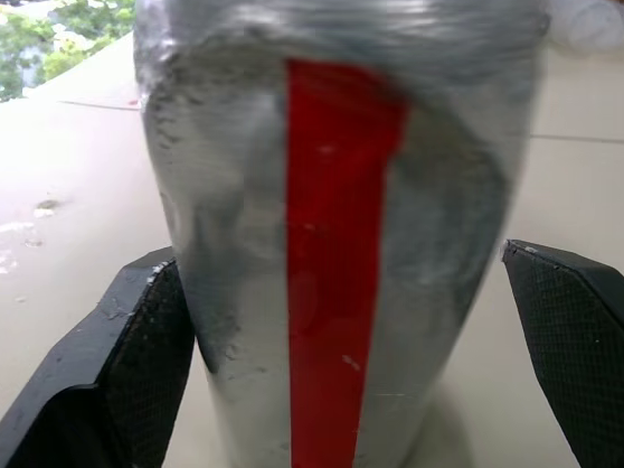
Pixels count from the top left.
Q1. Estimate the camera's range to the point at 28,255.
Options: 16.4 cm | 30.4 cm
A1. 16.4 cm

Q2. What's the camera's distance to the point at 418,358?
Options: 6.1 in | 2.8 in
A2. 2.8 in

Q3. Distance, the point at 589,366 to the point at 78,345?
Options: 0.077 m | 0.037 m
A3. 0.077 m

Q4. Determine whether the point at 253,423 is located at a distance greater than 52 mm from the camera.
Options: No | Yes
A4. Yes

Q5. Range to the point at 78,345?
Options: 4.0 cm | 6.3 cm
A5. 6.3 cm

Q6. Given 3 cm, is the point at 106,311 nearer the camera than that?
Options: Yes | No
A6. No

